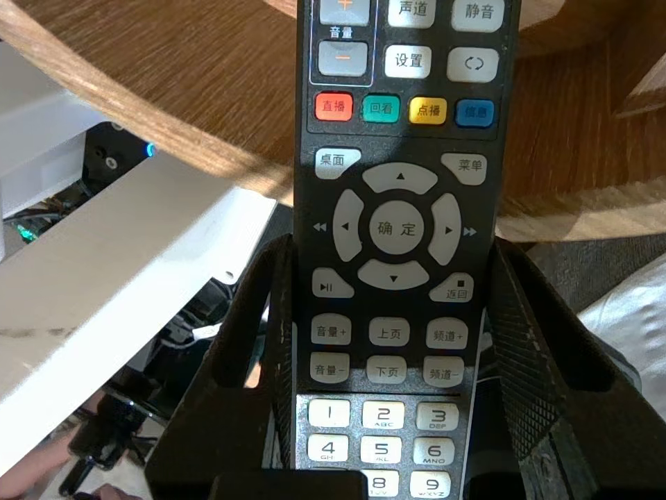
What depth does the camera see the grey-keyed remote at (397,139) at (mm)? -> 98 mm or so.
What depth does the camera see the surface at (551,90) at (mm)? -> 176 mm or so.
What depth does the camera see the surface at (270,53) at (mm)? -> 212 mm or so.
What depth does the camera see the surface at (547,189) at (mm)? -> 140 mm or so.
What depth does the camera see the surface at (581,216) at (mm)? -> 135 mm or so.
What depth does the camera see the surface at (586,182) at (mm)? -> 133 mm or so.
